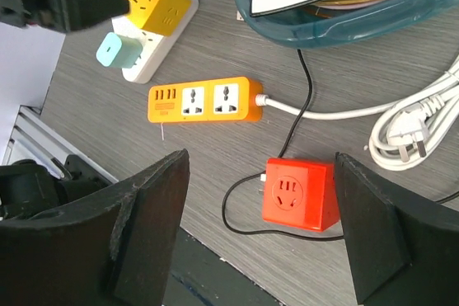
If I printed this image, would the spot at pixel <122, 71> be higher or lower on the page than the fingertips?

The spot at pixel <122, 71> is higher in the image.

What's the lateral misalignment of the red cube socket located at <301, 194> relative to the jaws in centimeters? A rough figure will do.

3 centimeters to the right to line up with the red cube socket located at <301, 194>.

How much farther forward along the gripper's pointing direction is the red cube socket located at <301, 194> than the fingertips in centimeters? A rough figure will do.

5 centimeters.

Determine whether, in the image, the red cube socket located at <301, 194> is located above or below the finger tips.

In the image, the red cube socket located at <301, 194> is below the finger tips.

